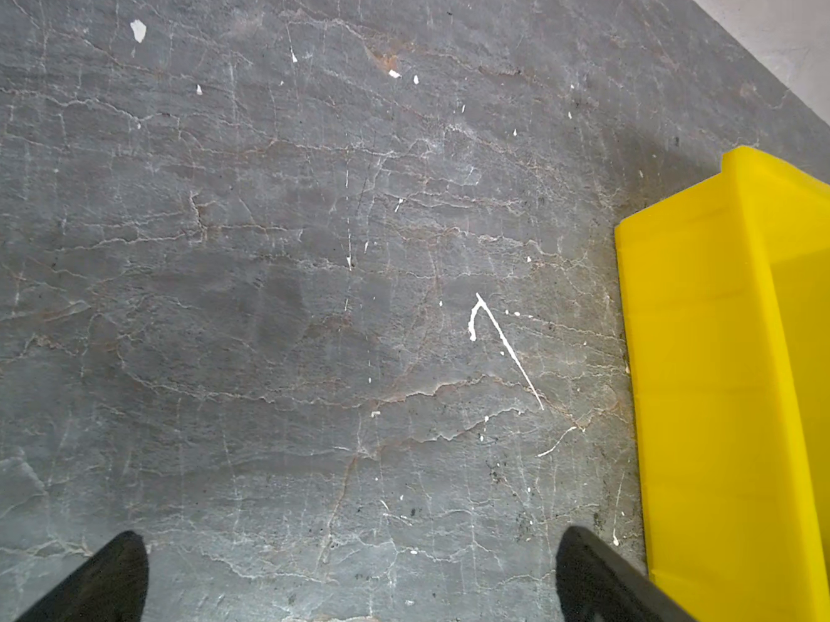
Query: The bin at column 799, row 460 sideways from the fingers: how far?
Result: Right: 19.5 cm.
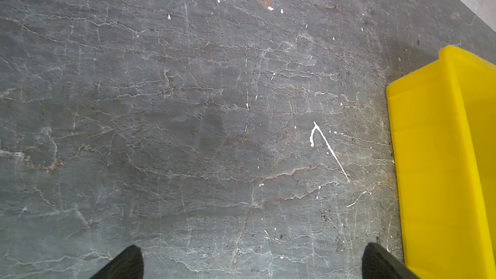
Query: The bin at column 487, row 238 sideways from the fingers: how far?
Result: Right: 19.2 cm.
